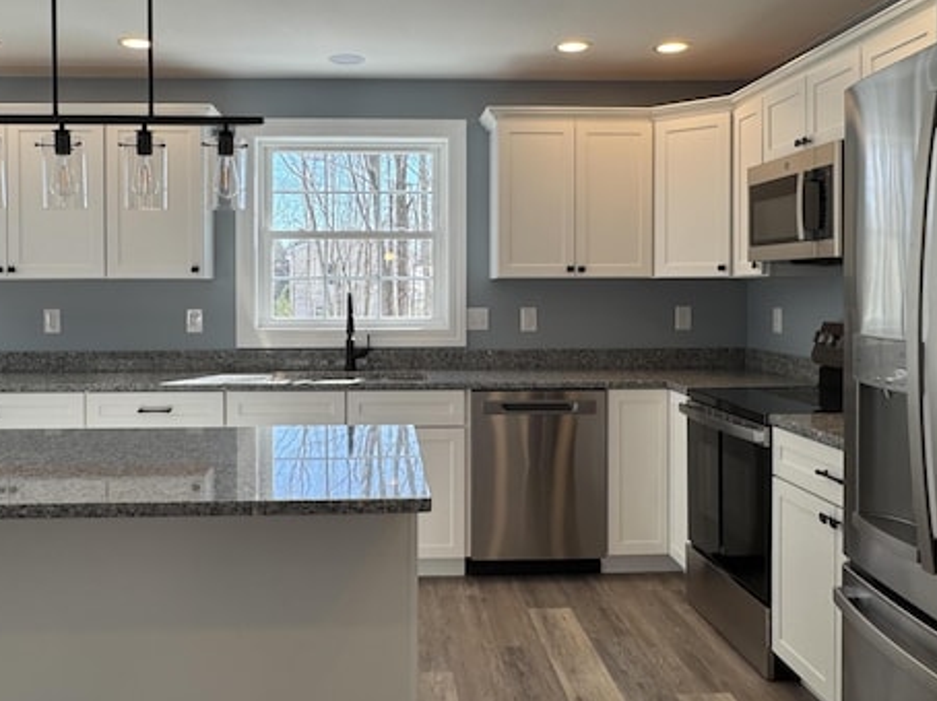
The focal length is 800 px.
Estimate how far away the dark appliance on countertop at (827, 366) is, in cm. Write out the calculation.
Endpoints: (828, 321), (826, 412)
True size ≈ 32.9 cm
Apparent size = √((828 − 826)² + (412 − 321)²) = 91 px
Depth = focal length × true size ÷ apparent size = 800 × 32.9 ÷ 91 = 289.2 cm
